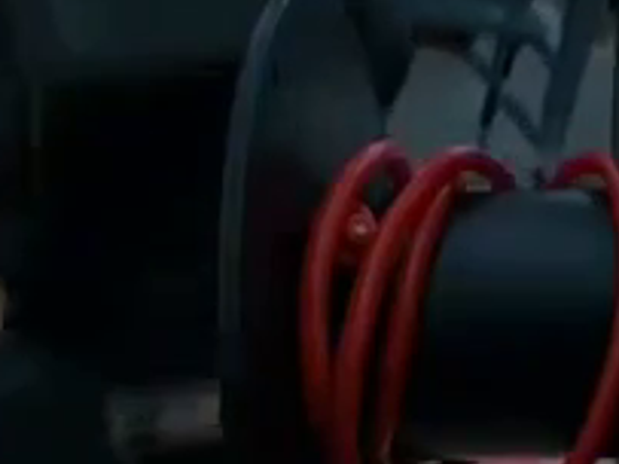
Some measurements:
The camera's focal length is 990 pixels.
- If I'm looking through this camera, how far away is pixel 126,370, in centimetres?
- about 20.3 centimetres
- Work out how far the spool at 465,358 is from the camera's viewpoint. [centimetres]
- about 10.9 centimetres
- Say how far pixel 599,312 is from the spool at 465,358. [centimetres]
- about 1.6 centimetres
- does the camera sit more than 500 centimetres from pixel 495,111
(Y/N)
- N
